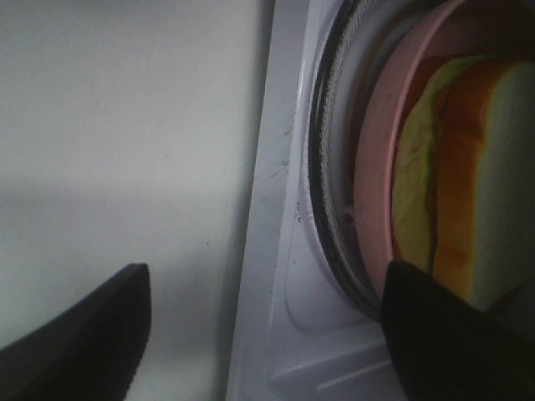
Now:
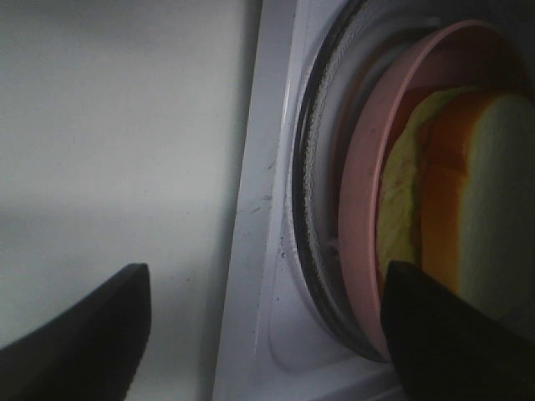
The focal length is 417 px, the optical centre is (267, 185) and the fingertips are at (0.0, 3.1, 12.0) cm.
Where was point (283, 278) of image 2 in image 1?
[300, 242]
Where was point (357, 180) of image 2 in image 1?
[373, 145]
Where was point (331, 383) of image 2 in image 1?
[346, 345]
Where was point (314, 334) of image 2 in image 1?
[330, 297]
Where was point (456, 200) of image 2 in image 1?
[472, 167]
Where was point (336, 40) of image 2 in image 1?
[353, 5]
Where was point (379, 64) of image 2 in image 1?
[397, 32]
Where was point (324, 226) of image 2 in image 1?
[340, 192]
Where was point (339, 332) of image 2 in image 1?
[354, 297]
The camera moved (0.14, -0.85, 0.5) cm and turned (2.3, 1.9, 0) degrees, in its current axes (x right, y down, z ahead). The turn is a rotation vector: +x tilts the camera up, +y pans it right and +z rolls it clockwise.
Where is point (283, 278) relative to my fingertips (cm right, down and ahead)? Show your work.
In image 1: (300, 242)
Lens distortion: small
With the camera's turn undone = (300, 242) rotated by (-2.3, -1.9, 0) degrees = (286, 259)
Shift in y = 259 − 278 = -19 px
Pixels from centre = 259 − 185 = 74 px
Depth = (focal length × move down − pixels from centre × move ahead) ÷ shift = (417 × (-0.85) − 74 × 0.5) ÷ (-19) = (-354.45 − 37) ÷ (-19) = -391.45 ÷ (-19) = 20.6 cm
Right of the camera = (x − centre x) × depth ÷ focal length = (283 − 267) × 20.6 ÷ 417 = 0.8 cm
Down from the camera = (y − centre y) × depth ÷ focal length = (278 − 185) × 20.6 ÷ 417 = 4.6 cm
Offset = (right, down, depth) − fingertips = (0.8, 4.6, 20.6) − (0.0, 3.1, 12.0) = (0.8, 1.5, 8.6) cm
If I closed now, would that point be between the fingertips? no
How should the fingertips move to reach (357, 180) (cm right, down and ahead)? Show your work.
In image 1: (373, 145)
Lens distortion: small
With the camera's turn undone = (373, 145) rotated by (-2.3, -1.9, 0) degrees = (358, 162)
Shift in y = 162 − 180 = -18 px
Pixels from centre = 162 − 185 = -23 px
Depth = (focal length × move down − pixels from centre × move ahead) ÷ shift = (417 × (-0.85) − (-23) × 0.5) ÷ (-18) = (-354.45 − (-11.5)) ÷ (-18) = -342.95 ÷ (-18) = 19.1 cm
Right of the camera = (x − centre x) × depth ÷ focal length = (357 − 267) × 19.1 ÷ 417 = 4.1 cm
Down from the camera = (y − centre y) × depth ÷ focal length = (180 − 185) × 19.1 ÷ 417 = -0.2 cm
Offset = (right, down, depth) − fingertips = (4.1, -0.2, 19.1) − (0.0, 3.1, 12.0) = (4.1, -3.3, 7.1) cm
If I closed now, would that point be between the fingertips? no
